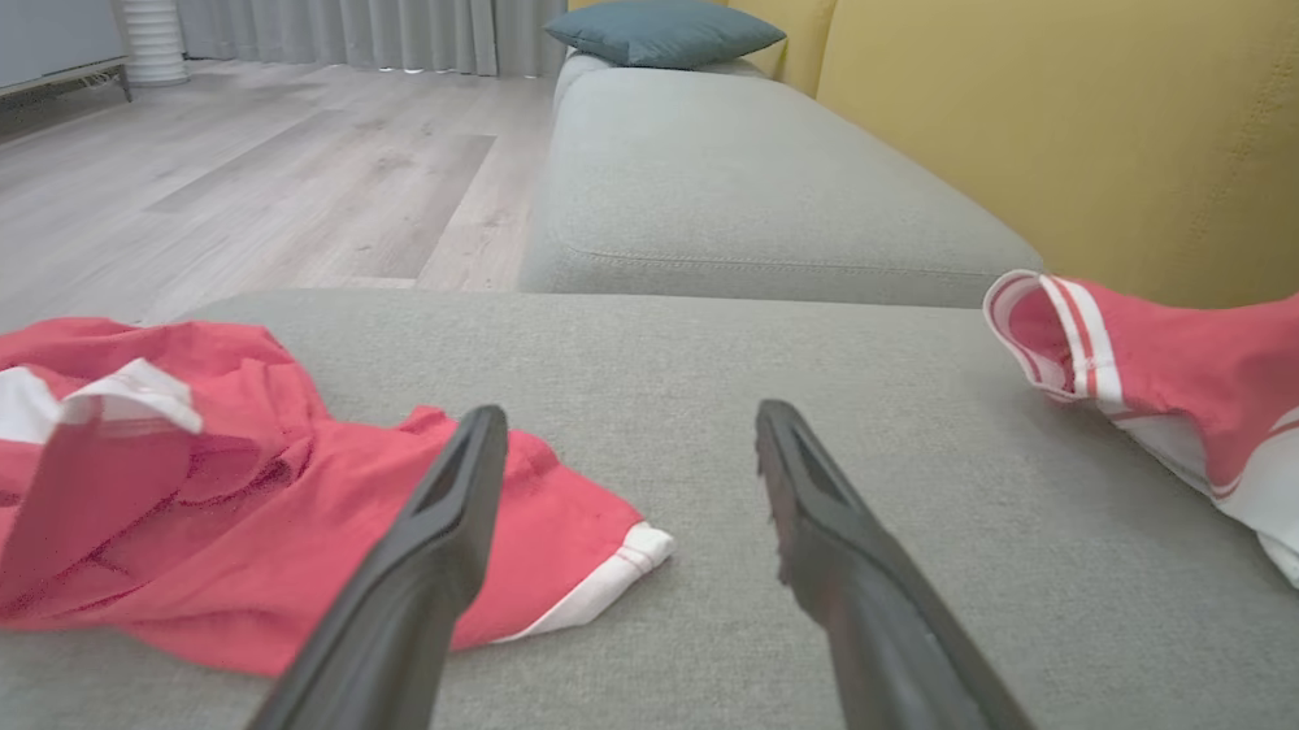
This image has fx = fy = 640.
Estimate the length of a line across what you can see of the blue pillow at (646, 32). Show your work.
Real span ≈ 63.7 cm
Opposite edges: (547, 32), (782, 32)
Span in pixels = 782 − 547 = 235 px
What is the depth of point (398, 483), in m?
0.236
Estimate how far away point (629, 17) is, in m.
1.617
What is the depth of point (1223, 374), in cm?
24.8
